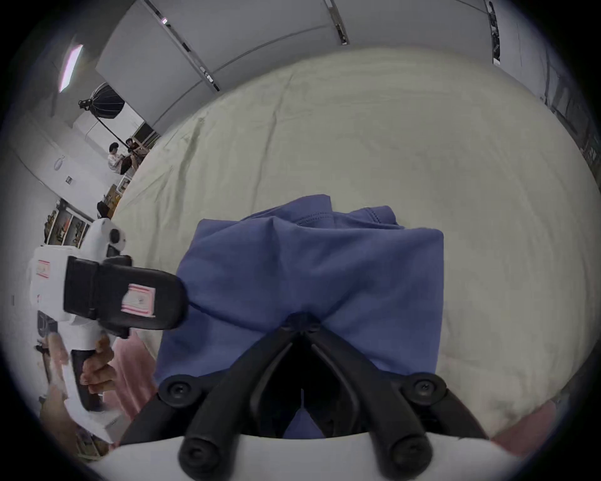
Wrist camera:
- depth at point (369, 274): 3.9 inches
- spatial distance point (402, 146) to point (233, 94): 24.7 inches
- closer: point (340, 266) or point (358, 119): Point (340, 266)
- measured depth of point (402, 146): 5.4 inches
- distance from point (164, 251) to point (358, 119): 12.4 inches
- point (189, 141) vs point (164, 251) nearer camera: Point (164, 251)
